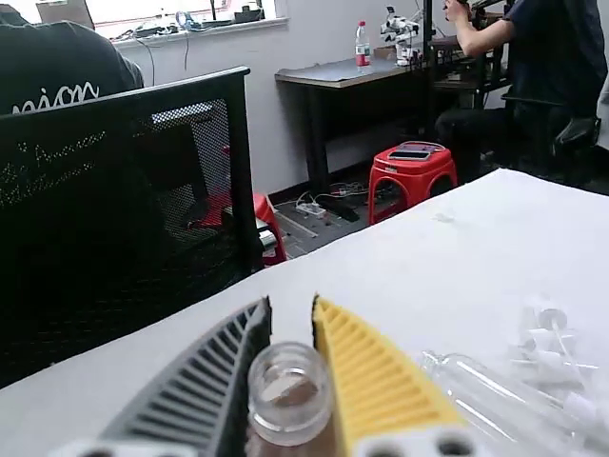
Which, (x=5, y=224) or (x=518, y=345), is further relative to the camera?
(x=5, y=224)

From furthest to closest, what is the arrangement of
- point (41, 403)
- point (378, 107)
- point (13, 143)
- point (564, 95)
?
point (378, 107) → point (564, 95) → point (13, 143) → point (41, 403)

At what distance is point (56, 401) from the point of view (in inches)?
14.45

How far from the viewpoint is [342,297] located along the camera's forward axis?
0.465 m

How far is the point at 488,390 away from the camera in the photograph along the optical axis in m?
0.342

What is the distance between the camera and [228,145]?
0.692 m

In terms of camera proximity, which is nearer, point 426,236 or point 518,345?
point 518,345

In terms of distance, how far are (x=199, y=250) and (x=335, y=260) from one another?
0.297 m

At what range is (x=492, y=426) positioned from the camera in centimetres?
31.5

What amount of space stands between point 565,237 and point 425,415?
54.0 cm

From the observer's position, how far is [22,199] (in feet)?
1.780

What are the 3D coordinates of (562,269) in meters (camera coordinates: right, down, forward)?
(0.282, 0.044, 0.473)

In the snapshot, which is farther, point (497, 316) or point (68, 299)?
point (68, 299)

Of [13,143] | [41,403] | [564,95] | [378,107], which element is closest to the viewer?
[41,403]

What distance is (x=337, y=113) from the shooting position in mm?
2064

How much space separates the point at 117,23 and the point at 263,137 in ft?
2.487

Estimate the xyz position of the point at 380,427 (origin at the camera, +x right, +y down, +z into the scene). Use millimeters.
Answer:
(14, 38, 83)

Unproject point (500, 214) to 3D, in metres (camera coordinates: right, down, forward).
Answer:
(0.272, -0.021, 0.604)

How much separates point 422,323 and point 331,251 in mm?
169

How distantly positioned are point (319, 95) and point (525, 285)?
5.534 ft

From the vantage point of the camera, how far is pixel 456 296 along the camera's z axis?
1.477 ft

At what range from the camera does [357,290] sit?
0.473m

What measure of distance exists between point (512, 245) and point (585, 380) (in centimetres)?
21.4
